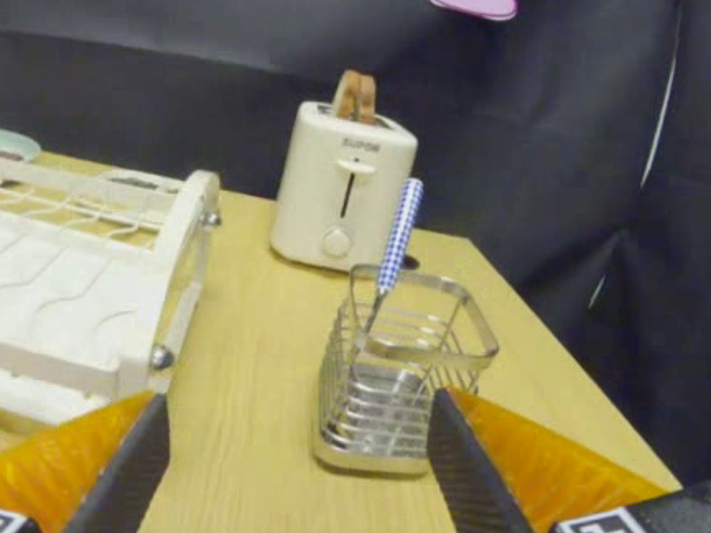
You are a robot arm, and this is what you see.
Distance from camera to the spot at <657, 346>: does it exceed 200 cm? Nope.
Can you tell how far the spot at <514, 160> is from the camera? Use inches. Roughly 34.6 in.
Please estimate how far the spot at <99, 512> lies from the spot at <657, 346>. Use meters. It's about 0.914 m.
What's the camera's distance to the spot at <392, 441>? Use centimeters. Roughly 25.2 cm from the viewpoint.
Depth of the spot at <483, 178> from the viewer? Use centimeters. Depth: 88.2 cm.
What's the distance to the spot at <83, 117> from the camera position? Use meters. Roughly 0.734 m.
